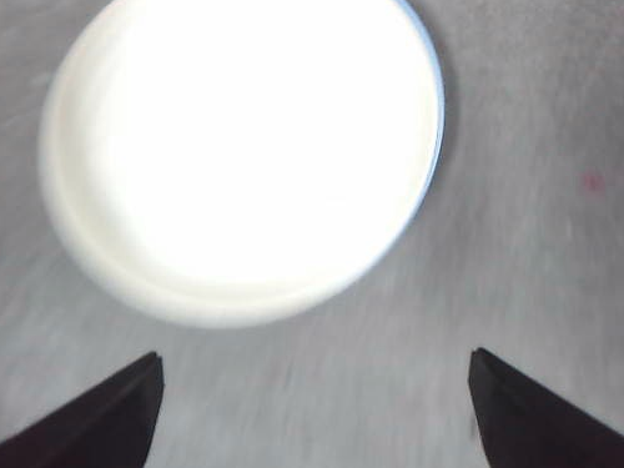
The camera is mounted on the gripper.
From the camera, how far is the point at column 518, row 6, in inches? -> roughly 12.4 in
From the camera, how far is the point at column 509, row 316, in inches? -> roughly 11.1 in
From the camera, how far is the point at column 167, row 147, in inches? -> roughly 13.0 in
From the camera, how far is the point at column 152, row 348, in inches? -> roughly 12.3 in
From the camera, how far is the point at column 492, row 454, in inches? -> roughly 4.3 in
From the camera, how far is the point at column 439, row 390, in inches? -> roughly 11.1 in
